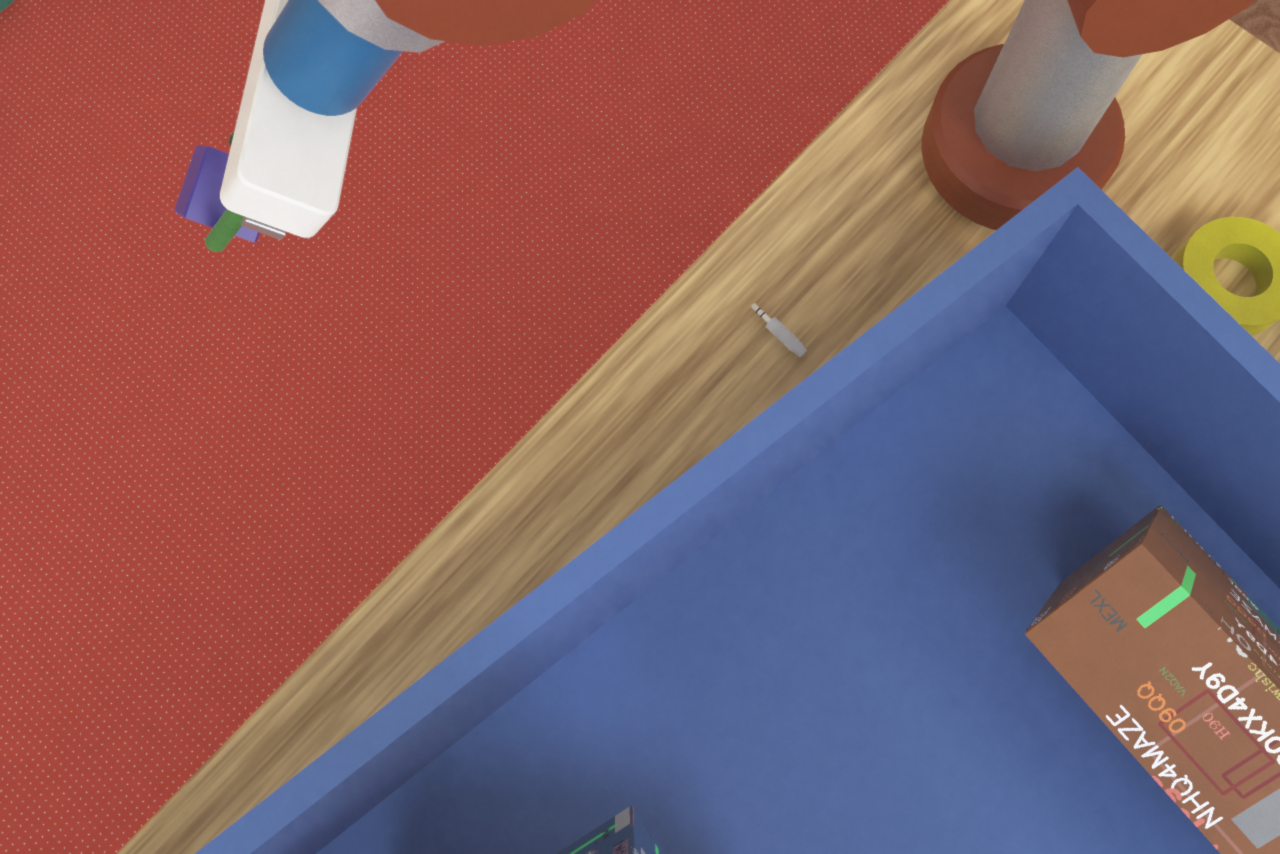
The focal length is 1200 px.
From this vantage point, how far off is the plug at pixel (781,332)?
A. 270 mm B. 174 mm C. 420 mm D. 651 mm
D. 651 mm
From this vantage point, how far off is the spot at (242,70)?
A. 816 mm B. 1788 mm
B. 1788 mm
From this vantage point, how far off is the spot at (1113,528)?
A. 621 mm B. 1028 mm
A. 621 mm
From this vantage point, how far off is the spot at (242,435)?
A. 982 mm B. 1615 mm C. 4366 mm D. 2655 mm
B. 1615 mm
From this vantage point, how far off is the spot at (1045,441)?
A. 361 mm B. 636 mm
B. 636 mm
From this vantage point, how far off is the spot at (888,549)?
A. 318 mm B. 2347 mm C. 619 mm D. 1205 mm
C. 619 mm
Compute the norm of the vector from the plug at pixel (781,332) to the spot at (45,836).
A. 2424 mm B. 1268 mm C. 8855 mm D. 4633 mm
B. 1268 mm
